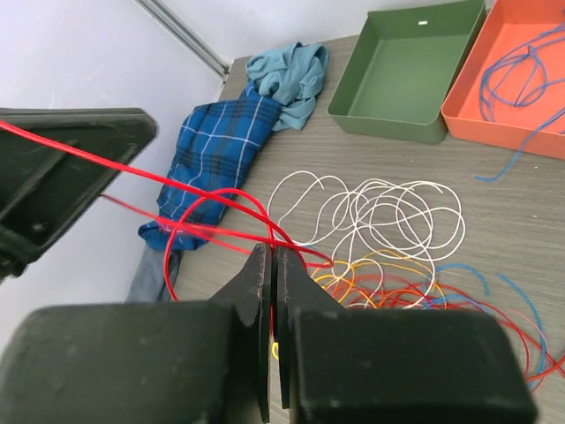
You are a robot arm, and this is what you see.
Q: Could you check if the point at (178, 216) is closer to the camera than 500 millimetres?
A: no
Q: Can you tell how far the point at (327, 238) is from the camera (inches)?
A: It's about 21.9 inches away.
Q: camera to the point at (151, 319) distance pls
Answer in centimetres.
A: Its depth is about 3.4 centimetres.
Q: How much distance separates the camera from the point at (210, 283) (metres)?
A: Maybe 0.668 metres.
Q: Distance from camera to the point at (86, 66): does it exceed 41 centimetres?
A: yes
